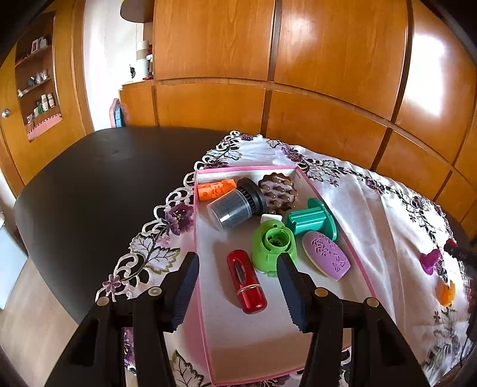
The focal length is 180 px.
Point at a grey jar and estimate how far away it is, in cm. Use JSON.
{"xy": [232, 207], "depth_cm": 22.4}
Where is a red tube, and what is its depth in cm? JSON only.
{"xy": [246, 281], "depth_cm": 17.1}
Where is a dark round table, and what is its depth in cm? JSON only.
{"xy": [89, 190], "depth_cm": 29.9}
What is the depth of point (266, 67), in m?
0.376
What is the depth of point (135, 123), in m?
0.611
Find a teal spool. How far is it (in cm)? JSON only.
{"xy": [313, 220], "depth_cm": 22.4}
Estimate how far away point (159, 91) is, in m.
0.483
